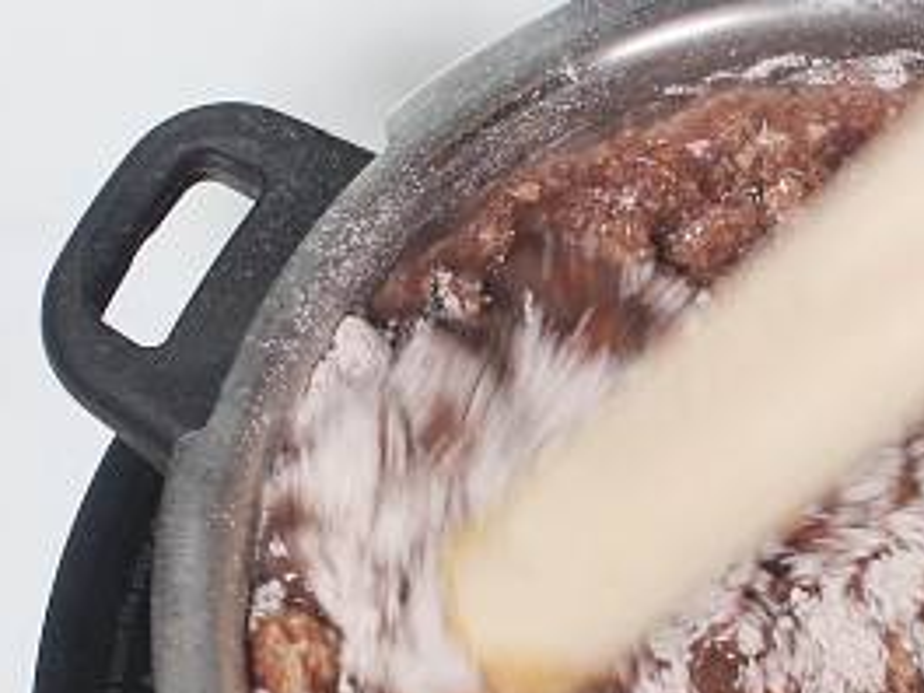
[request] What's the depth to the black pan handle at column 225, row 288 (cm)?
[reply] It's roughly 54.8 centimeters from the lens.
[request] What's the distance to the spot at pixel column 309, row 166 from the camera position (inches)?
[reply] It's 21.7 inches away.
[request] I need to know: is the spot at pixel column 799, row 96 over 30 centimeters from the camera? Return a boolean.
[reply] True
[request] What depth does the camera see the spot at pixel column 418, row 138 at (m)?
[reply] Looks like 0.551 meters.
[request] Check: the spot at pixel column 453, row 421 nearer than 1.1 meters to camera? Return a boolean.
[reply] True
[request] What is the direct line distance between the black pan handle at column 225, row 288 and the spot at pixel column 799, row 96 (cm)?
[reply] 10.5 centimeters or so.
